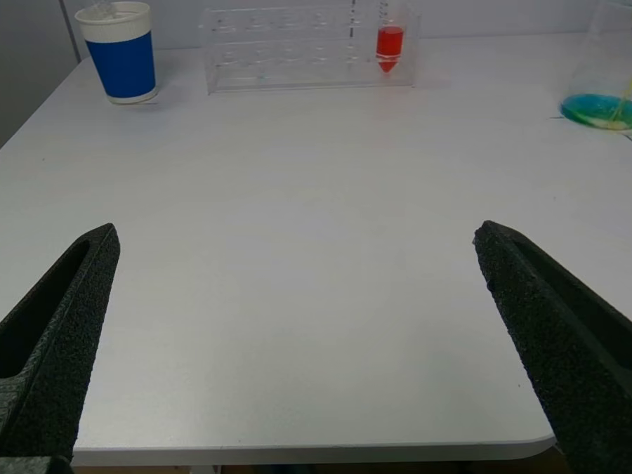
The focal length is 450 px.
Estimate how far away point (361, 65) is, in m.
0.528
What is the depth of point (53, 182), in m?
0.399
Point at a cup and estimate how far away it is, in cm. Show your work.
Pixel: (116, 23)
Edge pixels: (91, 55), (151, 50)
Span in the image = sqrt((151 - 91)^2 + (55 - 50)^2) = 60 px
True span: about 6.4 cm
Distance = focal length * true span / span in the image = 450 * 6.4 / 60 = 48.0 cm
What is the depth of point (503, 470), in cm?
23.0
